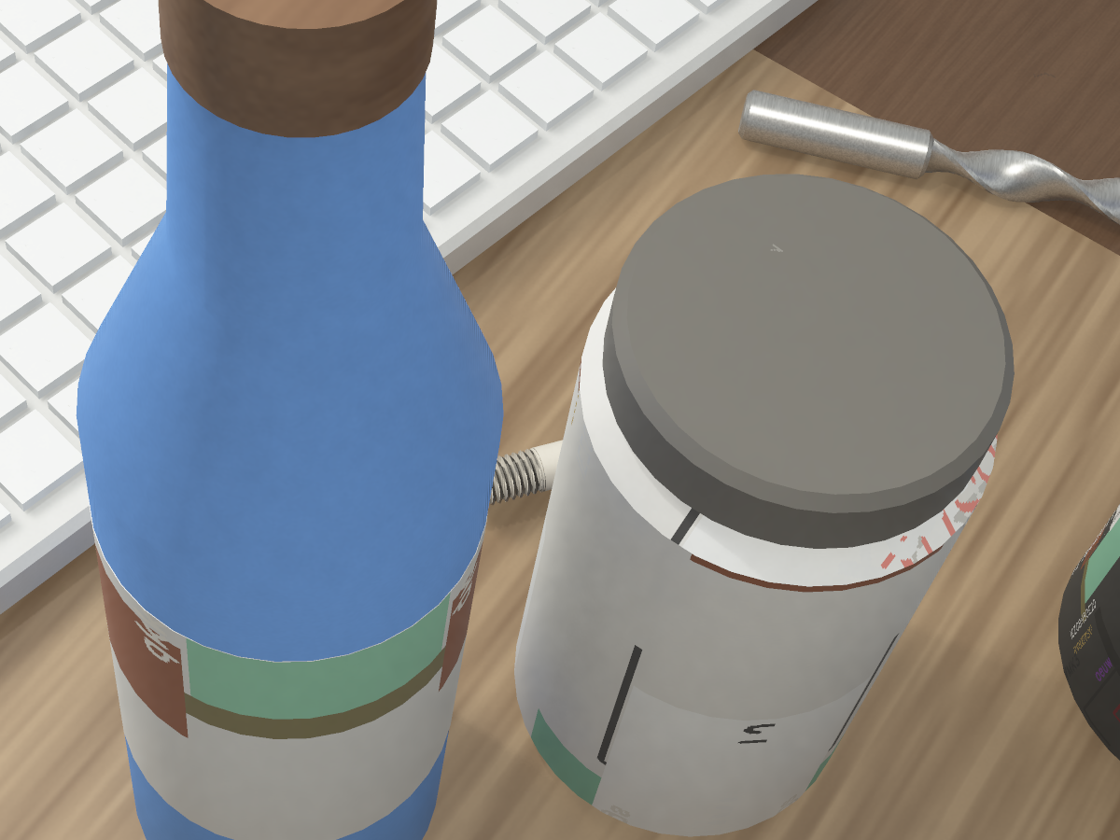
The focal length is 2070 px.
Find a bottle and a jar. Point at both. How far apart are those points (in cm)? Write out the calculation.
Bottle: pixel (289, 437), depth ≈ 26.2 cm
Jar: pixel (753, 495), depth ≈ 30.3 cm
Offset across the image ≈ 6.3 cm
Depth offset = 30.3 − 26.2 = 4.1 cm
Straight-line distance = √(offset across the image² + depth offset²) = √(6.3² + 4.1²) = 7.5 cm
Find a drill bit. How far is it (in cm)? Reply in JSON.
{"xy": [915, 152], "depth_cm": 50.0}
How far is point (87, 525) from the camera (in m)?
0.421
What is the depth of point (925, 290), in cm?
32.4
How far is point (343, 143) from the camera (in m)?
0.225
